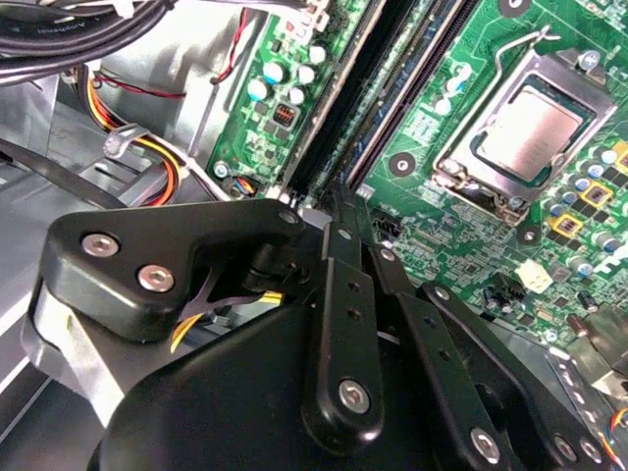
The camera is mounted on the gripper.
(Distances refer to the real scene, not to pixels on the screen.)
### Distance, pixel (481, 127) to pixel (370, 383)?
Just about 135 mm.

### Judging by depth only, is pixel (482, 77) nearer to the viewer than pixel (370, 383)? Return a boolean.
false

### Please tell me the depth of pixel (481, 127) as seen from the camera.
It's 165 mm away.

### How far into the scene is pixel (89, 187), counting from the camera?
126 mm, roughly.

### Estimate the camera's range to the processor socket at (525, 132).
The depth is 163 mm.

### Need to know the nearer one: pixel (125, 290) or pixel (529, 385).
Pixel (125, 290) is the nearer one.

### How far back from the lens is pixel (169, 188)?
Roughly 167 mm.

